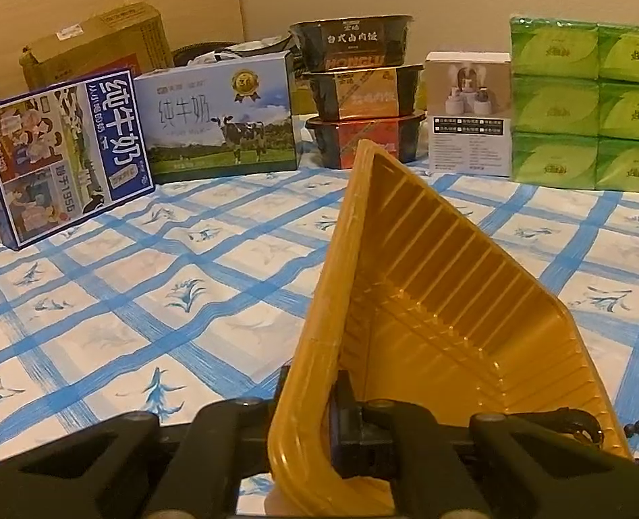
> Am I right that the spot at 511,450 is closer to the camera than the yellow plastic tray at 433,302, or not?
Yes.
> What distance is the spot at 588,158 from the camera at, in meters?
0.644 m or so.
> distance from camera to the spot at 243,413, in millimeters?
I'd estimate 102 mm.
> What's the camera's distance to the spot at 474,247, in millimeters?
Close to 338 mm.
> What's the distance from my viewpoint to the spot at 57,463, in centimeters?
6.9 cm.
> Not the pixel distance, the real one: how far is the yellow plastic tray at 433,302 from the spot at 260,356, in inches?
About 5.7 in apart.
